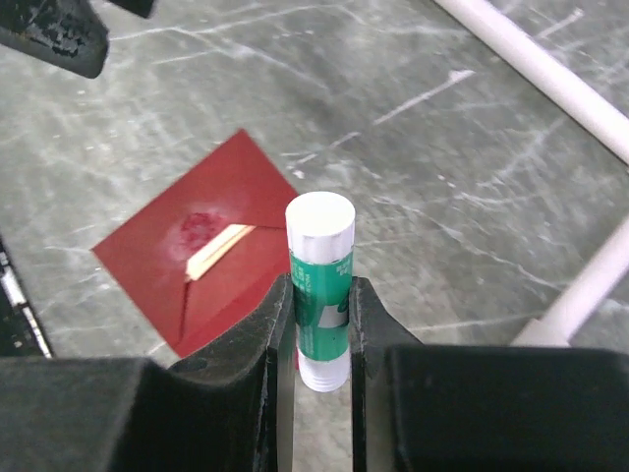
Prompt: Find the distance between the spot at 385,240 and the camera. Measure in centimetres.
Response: 35.9

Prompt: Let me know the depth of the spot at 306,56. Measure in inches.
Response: 14.8

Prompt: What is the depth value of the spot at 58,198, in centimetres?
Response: 38.7

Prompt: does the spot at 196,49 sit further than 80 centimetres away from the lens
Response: Nope

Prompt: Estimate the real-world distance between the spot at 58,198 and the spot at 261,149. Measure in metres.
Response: 0.183

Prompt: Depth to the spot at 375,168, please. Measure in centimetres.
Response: 36.4

